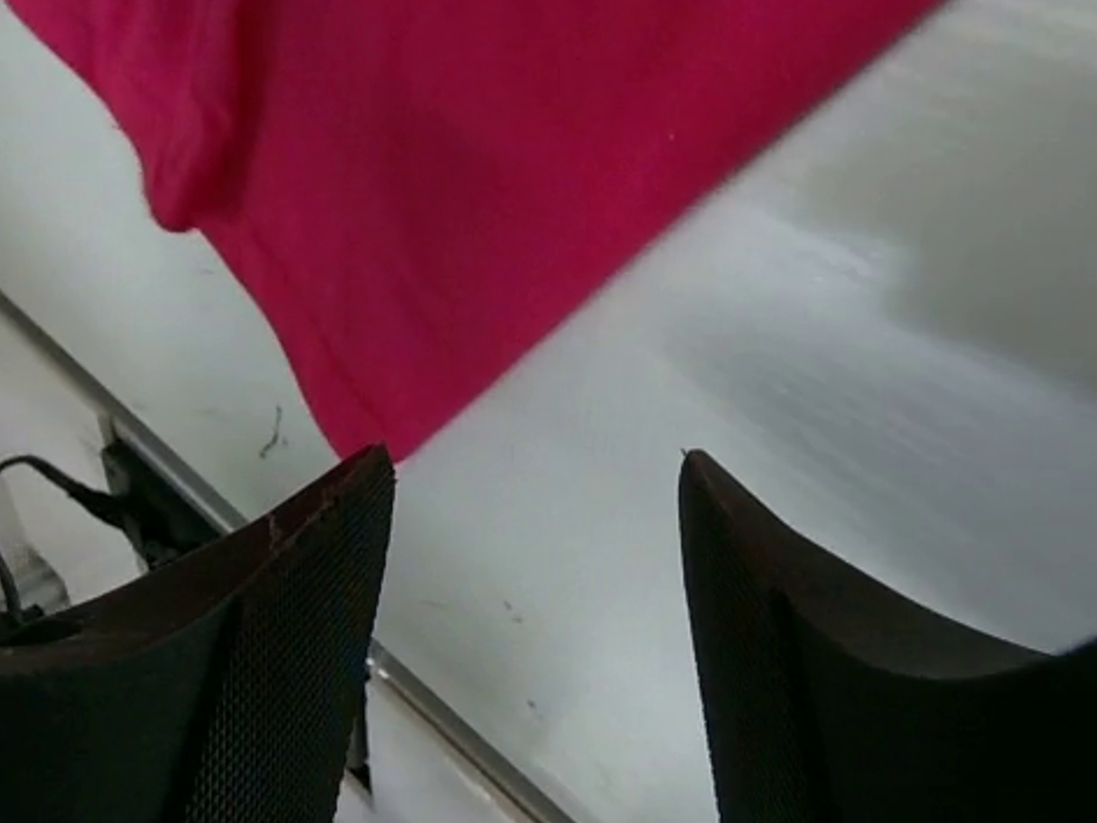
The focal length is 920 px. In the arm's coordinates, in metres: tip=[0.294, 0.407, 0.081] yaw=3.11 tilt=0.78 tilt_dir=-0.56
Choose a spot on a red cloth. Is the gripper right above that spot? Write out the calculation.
Red cloth: at (421, 49)
Spot straight below the gripper: (736, 334)
Offset right in the image ≈ -0.087 m
Offset up in the image ≈ 0.047 m
Image right, in the arm's axes = (cos(yaw), sin(yaw)) = (cos(3.11), sin(3.11)) = (-1.000, 0.032)
Image up, in the arm's axes = (-sin(yaw), cos(yaw)) = (-0.032, -1.000)
Move = offset right × image right + offset up × image up = -0.087 × (-1.000, 0.032) + 0.047 × (-0.032, -1.000) = (0.085, -0.050) m
New position = tip + move = (0.294, 0.407) + (0.085, -0.050) = (0.379, 0.357) m
Length of the move = √(0.085² + (-0.050)²) = 0.099 m
Lined up (within 0.02 m)? 0.099 ≥ 0.02, so no
